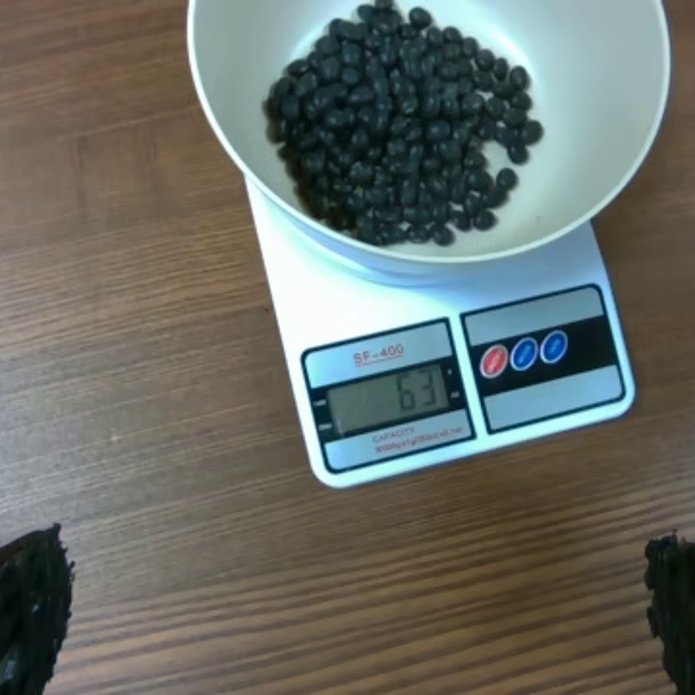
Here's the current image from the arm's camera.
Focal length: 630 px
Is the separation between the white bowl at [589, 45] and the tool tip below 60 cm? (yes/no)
Yes.
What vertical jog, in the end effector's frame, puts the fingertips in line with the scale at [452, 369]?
Down: 5.9 cm.
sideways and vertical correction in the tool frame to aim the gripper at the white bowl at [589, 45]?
Right: 8.8 cm; up: 7.2 cm.
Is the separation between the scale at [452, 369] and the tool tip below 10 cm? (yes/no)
No.
